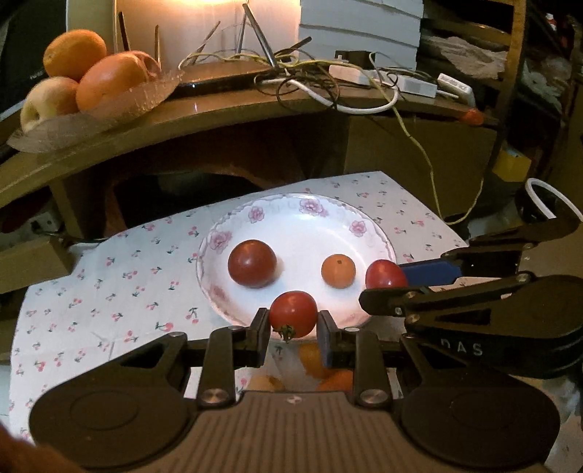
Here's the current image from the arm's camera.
How much distance separates the camera from pixel (x=377, y=255)? Reply in plain English.
Depth: 260 millimeters.
Note to self: check how much farther pixel (x=303, y=242) is from the camera than pixel (x=297, y=297). Reply in plain English.
136 millimeters more distance.
distance camera pixel (x=84, y=230)
Reply in plain English.
287 millimeters from the camera.
